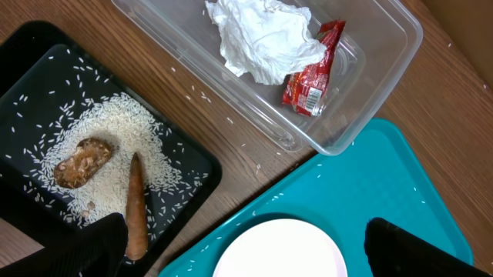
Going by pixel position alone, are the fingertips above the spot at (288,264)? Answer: Yes.
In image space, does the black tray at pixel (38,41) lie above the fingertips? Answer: Yes.
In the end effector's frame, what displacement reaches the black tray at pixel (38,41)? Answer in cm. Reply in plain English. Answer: To get to the black tray: 24cm to the left, 5cm up and 24cm forward.
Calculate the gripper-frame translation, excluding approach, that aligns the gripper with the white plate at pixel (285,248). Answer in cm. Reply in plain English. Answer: Move 5cm to the right and 21cm down.
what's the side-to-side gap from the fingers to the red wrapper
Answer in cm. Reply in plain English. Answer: Close to 8cm to the right.
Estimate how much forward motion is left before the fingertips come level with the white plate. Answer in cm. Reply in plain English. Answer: It's 17cm.
